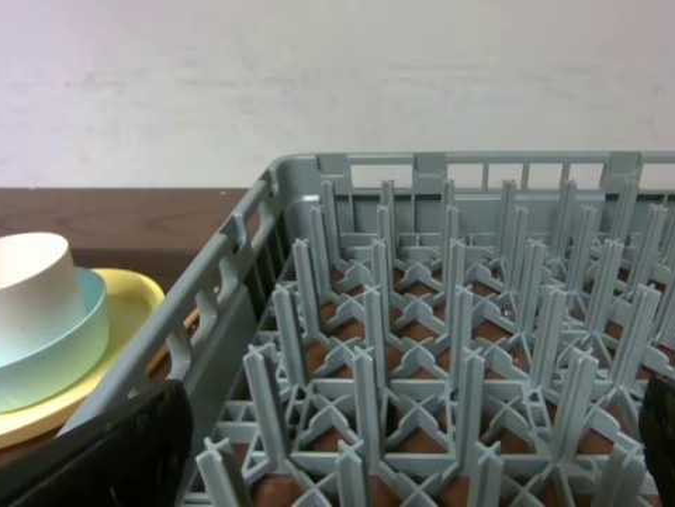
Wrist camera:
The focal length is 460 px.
<question>how much to nudge the hand left or right for the bowl at (3,387)
Answer in millimeters.</question>
<answer>left: 249</answer>
<question>How much farther forward along the gripper's pointing direction is the bowl at (3,387) than the fingertips? Answer in millimeters. Just the number.</question>
<answer>145</answer>
